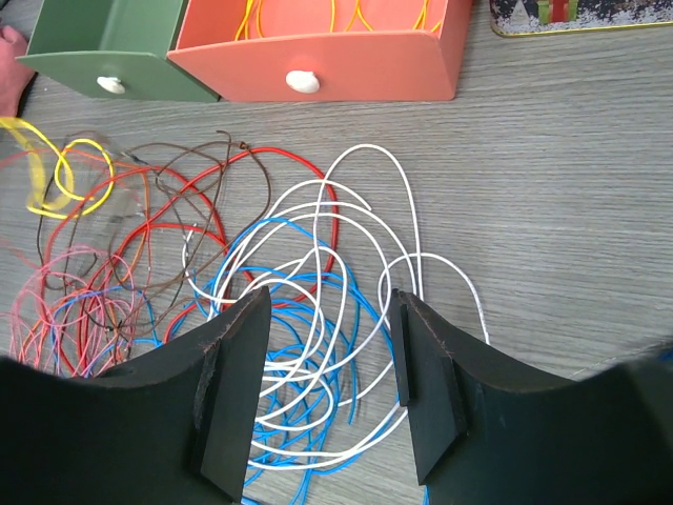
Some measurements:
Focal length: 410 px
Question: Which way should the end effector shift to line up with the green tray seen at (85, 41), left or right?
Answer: Left.

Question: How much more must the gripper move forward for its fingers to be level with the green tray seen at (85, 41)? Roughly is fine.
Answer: 0.33 metres.

